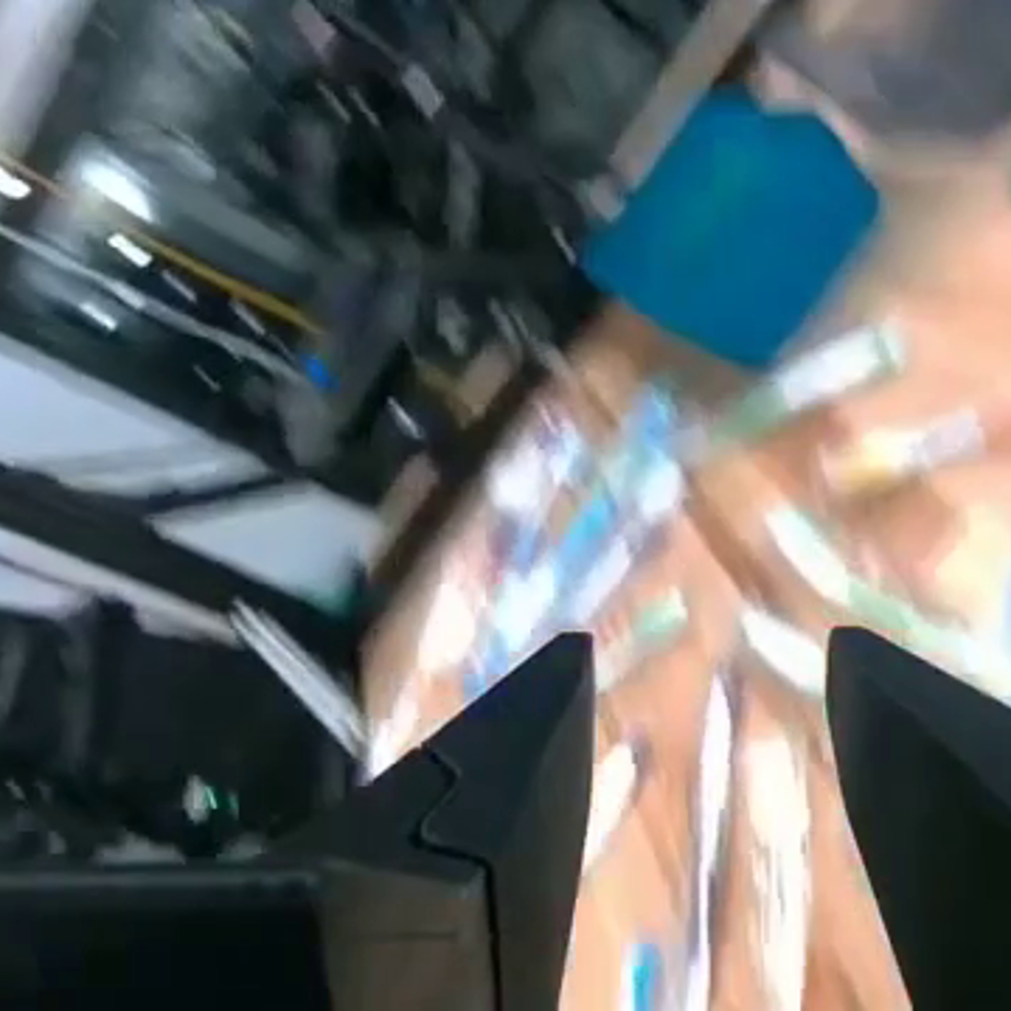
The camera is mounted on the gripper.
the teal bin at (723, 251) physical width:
10.9cm.
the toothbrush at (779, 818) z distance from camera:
32.1cm.
